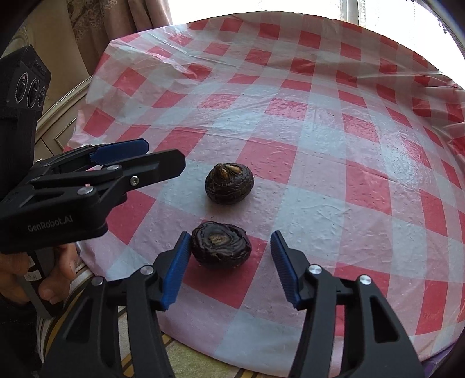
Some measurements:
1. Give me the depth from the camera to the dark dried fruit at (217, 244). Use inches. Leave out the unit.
4.3
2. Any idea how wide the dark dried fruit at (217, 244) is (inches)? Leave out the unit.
1.5
